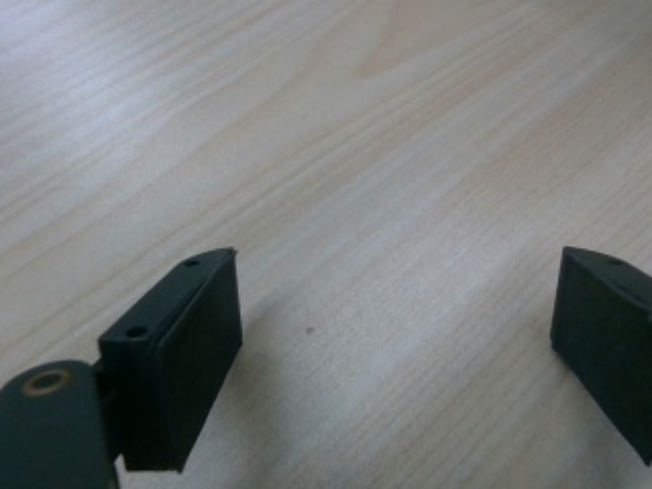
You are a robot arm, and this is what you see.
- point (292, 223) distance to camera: 124mm
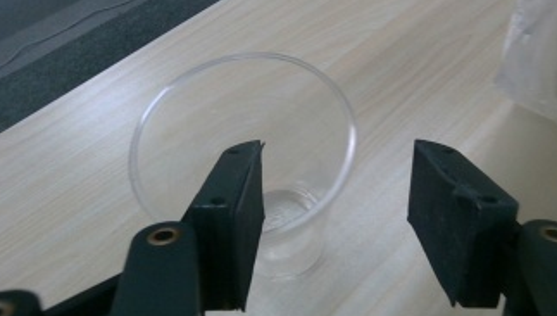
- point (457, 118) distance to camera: 220mm
